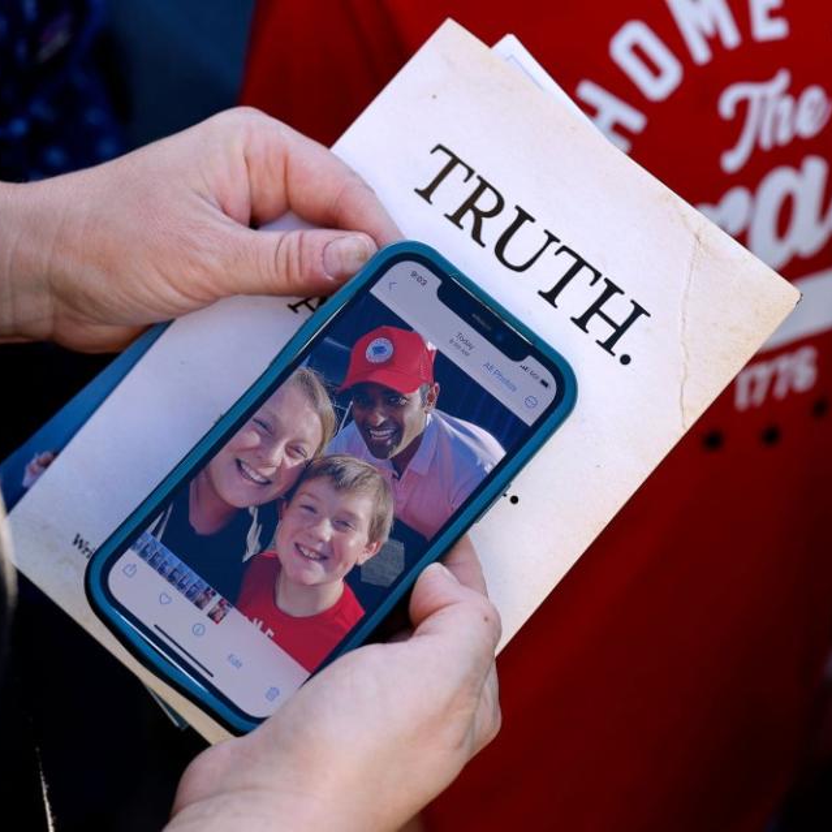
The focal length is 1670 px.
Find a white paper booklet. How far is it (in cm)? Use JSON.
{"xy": [518, 249], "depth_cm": 51.1}
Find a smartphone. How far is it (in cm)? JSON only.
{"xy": [331, 485], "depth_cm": 49.6}
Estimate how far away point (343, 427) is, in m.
0.500
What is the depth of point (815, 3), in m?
0.526
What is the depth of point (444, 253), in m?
0.515
